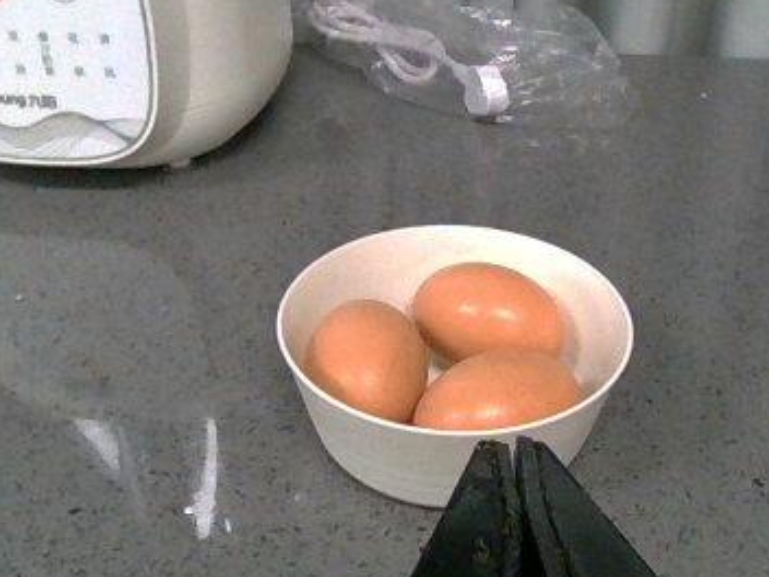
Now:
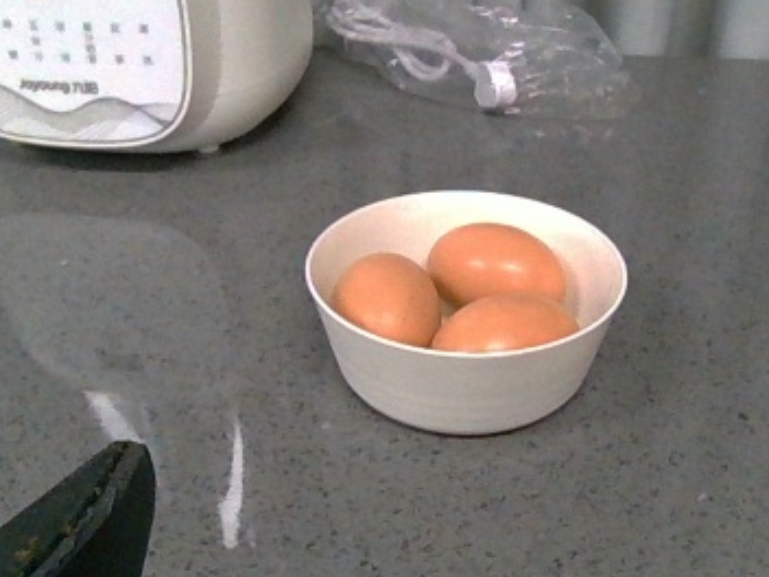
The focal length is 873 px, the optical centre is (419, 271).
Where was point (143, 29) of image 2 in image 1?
[103, 39]
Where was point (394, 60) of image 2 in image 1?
[379, 61]
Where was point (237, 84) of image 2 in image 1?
[208, 95]
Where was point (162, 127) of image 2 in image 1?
[128, 144]
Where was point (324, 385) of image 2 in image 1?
[299, 447]
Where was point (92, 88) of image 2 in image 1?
[51, 102]
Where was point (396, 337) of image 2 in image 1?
[376, 408]
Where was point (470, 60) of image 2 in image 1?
[460, 63]
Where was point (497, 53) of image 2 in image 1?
[488, 57]
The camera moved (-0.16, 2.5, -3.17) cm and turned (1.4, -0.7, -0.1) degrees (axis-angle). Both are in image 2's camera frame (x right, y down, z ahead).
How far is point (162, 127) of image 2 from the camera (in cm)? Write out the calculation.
In image 1: (128, 144)
Lens distortion: small
Corrected for the turn = (128, 144) rotated by (-1.4, 0.7, 0.1) degrees = (141, 166)
Shift in y = 166 - 127 = 39 px
Pixels from centre = 166 - 271 = -105 px
Depth = (focal length × move down - pixels from centre × move ahead) / shift = (873 × 2.5 - (-105) × (-3.17)) / 39 = (2182.5 - 332.85) / 39 = 1849.65 / 39 = 47.4 cm
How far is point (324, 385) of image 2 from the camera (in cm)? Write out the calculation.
In image 1: (299, 447)
Lens distortion: small
Corrected for the turn = (299, 447) rotated by (-1.4, 0.7, 0.1) degrees = (309, 469)
Shift in y = 469 - 385 = 84 px
Pixels from centre = 469 - 271 = 198 px
Depth = (focal length × move down - pixels from centre × move ahead) / shift = (873 × 2.5 - 198 × (-3.17)) / 84 = (2182.5 - (-627.66)) / 84 = 2810.16 / 84 = 33.5 cm
